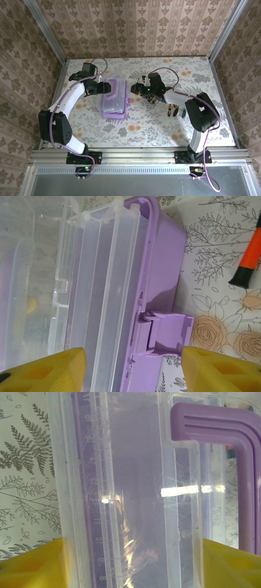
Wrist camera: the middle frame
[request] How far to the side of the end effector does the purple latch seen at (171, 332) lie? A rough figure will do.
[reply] right by 4 cm
